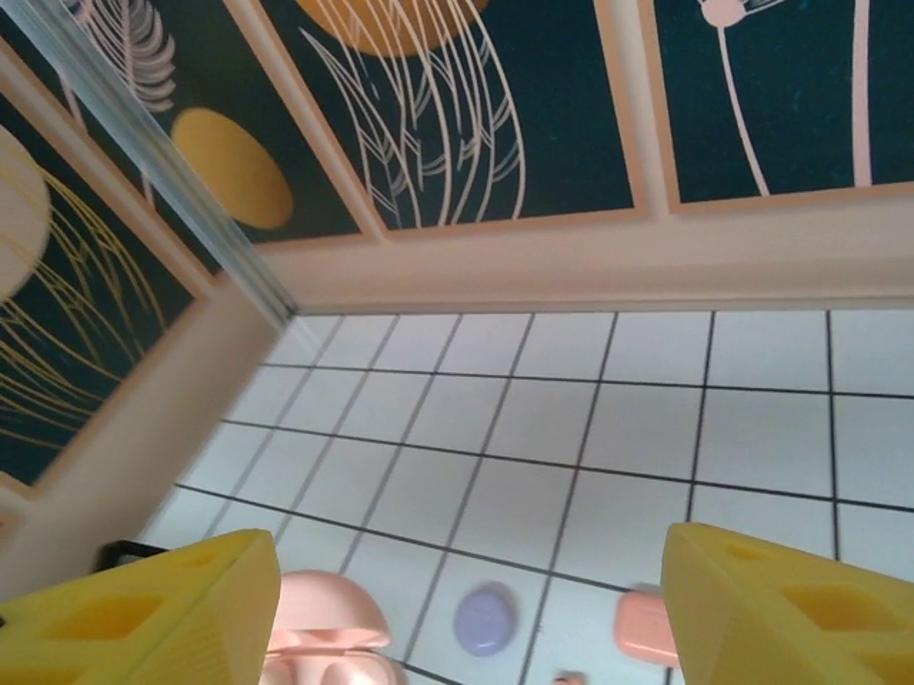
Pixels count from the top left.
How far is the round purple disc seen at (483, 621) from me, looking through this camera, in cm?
I'd say 44 centimetres.
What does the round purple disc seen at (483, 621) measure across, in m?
About 0.05 metres.
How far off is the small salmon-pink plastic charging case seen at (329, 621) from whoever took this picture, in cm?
The camera is 14 centimetres from the small salmon-pink plastic charging case seen at (329, 621).
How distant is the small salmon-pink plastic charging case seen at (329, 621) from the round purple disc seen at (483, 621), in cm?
That's roughly 33 centimetres.
